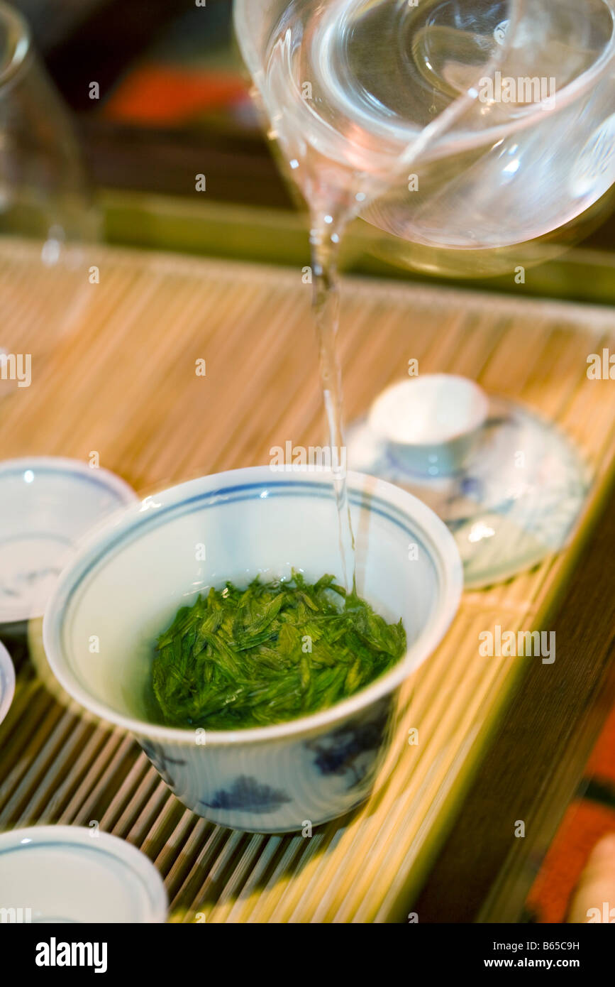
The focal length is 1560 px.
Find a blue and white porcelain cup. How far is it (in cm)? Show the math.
Position in the image: (238, 552)
Endpoints: (58, 679), (460, 576)
Size in pixels = sqrt((460 - 58)^2 + (679 - 576)^2) = 415 px
True size: about 10.2 cm
Depth = focal length * true size / size in pixels = 1560 * 10.2 / 415 = 38.3 cm
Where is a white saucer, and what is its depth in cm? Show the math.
Position in the image: (494, 488)
Endpoints: (348, 455), (581, 510)
Size in pixels = sqrt((581 - 348)^2 + (510 - 455)^2) = 239 px
True size: about 7.1 cm
Depth = focal length * true size / size in pixels = 1560 * 7.1 / 239 = 46.3 cm
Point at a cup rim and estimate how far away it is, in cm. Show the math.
Position in the image: (291, 726)
Endpoints: (45, 643), (462, 572)
Size in pixels = sqrt((462 - 45)^2 + (643 - 572)^2) = 423 px
True size: about 9.8 cm
Depth = focal length * true size / size in pixels = 1560 * 9.8 / 423 = 36.1 cm
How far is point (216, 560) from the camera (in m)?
0.404
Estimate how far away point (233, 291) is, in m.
0.543
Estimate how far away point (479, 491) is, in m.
0.466
